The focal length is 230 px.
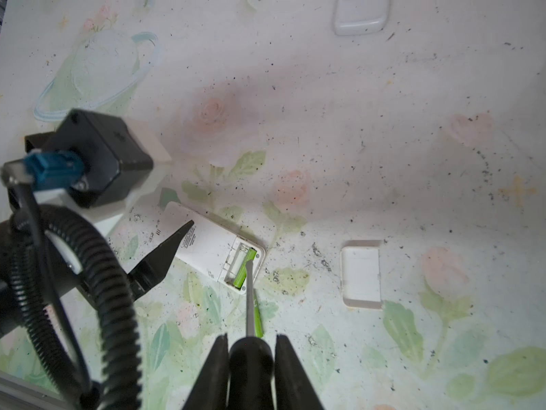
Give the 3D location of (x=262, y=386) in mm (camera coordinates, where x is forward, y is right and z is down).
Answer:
(65, -3, 50)

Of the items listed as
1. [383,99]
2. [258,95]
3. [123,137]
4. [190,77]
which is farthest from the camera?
[190,77]

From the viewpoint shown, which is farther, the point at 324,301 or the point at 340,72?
the point at 340,72

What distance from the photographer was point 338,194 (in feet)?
0.838

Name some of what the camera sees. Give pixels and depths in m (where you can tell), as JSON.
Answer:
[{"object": "screwdriver", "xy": [249, 284]}, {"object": "white cover", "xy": [360, 273], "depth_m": 0.235}]

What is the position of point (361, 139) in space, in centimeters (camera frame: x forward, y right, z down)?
(26.1, 9.4, -6.5)

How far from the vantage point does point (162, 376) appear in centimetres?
25.8

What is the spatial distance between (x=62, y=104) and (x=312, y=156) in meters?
0.442

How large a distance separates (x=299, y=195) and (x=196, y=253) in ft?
0.441

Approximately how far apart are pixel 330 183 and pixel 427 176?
9.0 centimetres

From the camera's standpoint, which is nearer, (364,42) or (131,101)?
(364,42)

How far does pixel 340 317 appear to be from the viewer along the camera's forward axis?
0.234m

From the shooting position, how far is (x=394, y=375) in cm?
21.7

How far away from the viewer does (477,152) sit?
0.238 m

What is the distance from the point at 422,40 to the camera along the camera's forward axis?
0.878ft

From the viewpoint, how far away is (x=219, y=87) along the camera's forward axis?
0.313m

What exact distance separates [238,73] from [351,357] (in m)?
0.336

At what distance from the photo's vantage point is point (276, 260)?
0.256 m
